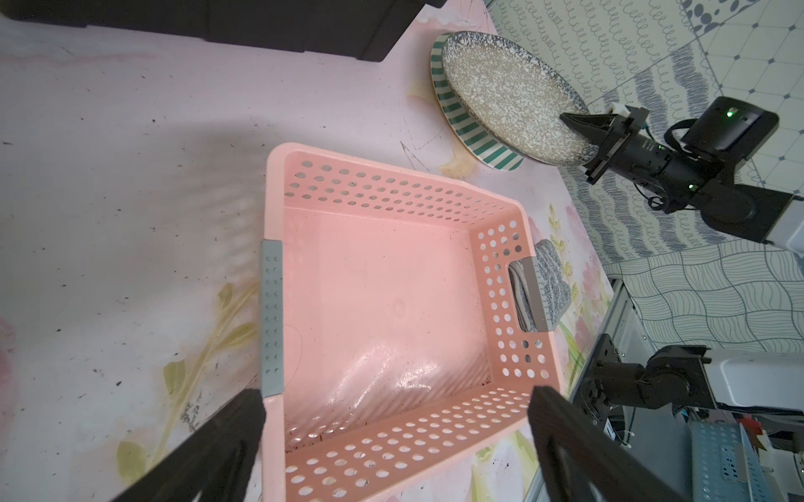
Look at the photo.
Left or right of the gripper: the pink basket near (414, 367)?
right

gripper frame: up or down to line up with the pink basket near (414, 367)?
down

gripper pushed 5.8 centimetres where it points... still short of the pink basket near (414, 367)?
yes

